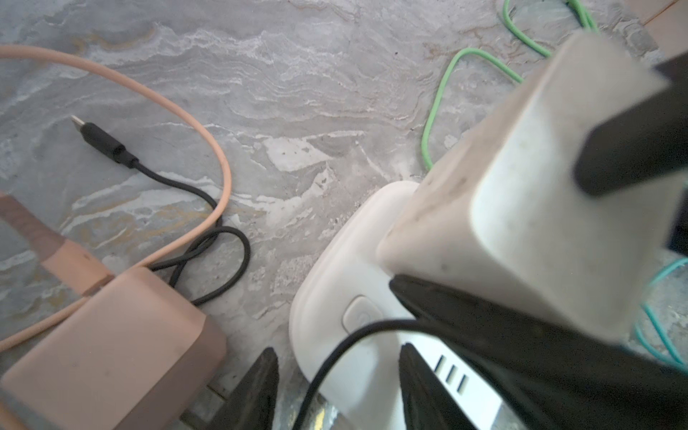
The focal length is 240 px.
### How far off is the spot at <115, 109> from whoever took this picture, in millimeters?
121

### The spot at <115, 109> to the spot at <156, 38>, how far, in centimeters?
4.5

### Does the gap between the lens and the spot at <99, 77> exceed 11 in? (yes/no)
no

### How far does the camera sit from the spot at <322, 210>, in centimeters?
13.6

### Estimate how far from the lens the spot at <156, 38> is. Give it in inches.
5.2

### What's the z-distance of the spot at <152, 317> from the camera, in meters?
0.081

